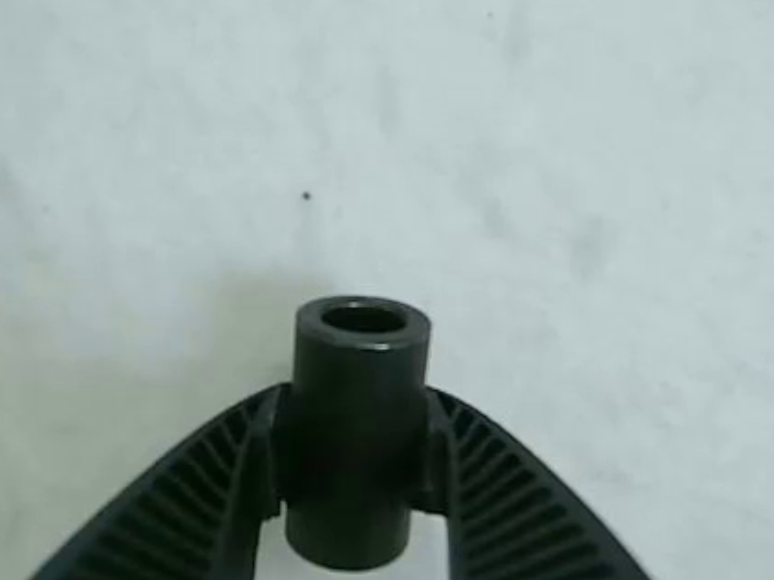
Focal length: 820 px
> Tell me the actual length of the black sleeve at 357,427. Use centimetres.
Maybe 4.0 cm.
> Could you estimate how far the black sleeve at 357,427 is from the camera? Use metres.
Roughly 0.113 m.
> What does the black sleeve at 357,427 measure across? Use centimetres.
Something like 2.0 cm.
